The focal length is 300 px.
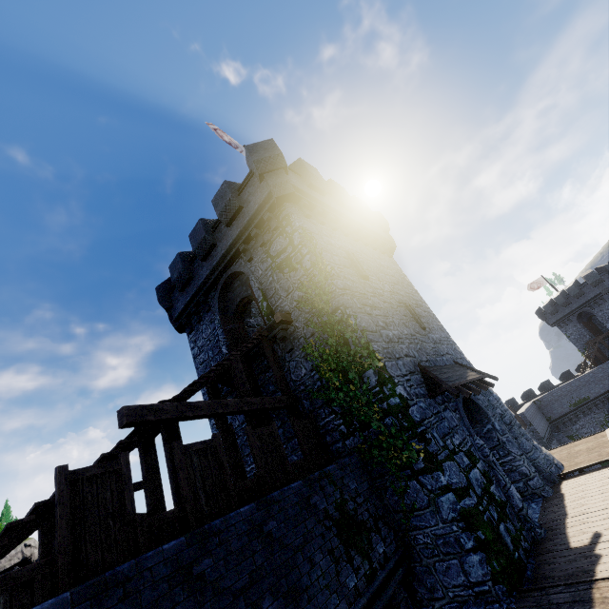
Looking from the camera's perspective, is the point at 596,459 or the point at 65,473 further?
the point at 596,459

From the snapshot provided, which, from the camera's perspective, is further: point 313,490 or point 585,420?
point 585,420

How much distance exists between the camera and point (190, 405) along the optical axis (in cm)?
758

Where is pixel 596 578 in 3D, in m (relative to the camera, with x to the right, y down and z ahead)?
(5.86, 5.50, 6.12)

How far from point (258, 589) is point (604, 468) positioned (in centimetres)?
1353

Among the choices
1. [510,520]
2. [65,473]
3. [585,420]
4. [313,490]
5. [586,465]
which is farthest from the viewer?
[585,420]

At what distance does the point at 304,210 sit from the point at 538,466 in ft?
47.7

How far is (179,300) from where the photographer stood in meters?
17.5

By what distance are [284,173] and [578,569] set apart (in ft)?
49.3

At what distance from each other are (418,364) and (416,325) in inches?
128

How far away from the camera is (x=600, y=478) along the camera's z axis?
10.7 metres

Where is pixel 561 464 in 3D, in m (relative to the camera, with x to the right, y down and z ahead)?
(11.11, 6.92, 13.14)

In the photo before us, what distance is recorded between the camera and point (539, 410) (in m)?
34.9

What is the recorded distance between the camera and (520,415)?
30.0 meters

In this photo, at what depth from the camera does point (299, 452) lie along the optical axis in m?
11.1

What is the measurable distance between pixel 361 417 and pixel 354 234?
33.5ft

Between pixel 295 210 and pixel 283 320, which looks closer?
pixel 283 320

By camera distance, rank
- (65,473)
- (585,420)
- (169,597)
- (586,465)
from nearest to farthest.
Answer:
(169,597) < (65,473) < (586,465) < (585,420)

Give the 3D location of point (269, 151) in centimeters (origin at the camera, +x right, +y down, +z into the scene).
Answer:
(-153, -674, 1343)

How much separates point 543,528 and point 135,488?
454 inches

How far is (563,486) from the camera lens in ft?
37.8

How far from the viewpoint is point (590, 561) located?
6.91 meters

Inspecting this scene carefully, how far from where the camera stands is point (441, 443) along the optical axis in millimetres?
8719
